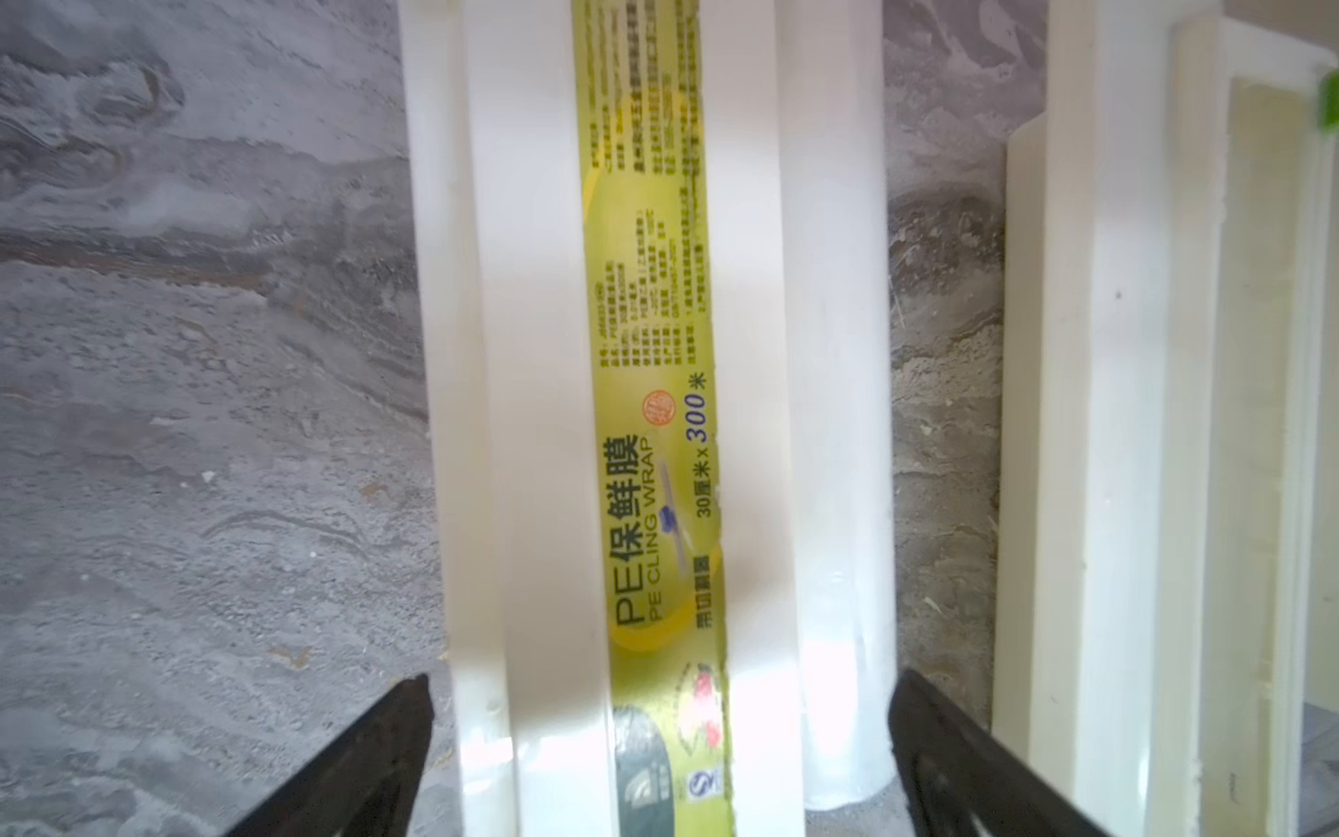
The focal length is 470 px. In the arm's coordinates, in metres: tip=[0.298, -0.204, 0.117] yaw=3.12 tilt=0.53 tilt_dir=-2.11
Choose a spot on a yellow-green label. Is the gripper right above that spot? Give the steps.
Yellow-green label: pixel (639, 100)
Spot straight below the gripper: (588, 554)
Gap right in the picture ≈ -0.005 m (measured parallel to the ground, though from here the point appears right of the landing spot)
Gap up in the picture ≈ 0.108 m
Picture right, in the arm's axes = (cos(yaw), sin(yaw)) = (cos(3.12), sin(3.12)) = (-1.000, 0.022)
Picture up, in the arm's axes = (-sin(yaw), cos(yaw)) = (-0.022, -1.000)
Move = gap right × picture right + gap up × picture up = -0.005 × (-1.000, 0.022) + 0.108 × (-0.022, -1.000) = (0.003, -0.108) m
Target = tip + move = (0.298, -0.204) + (0.003, -0.108) = (0.301, -0.312) m
Length of the move = √(0.003² + (-0.108)²) = 0.108 m
Lined up (within 0.02 m)? 0.108 ≥ 0.02, so no
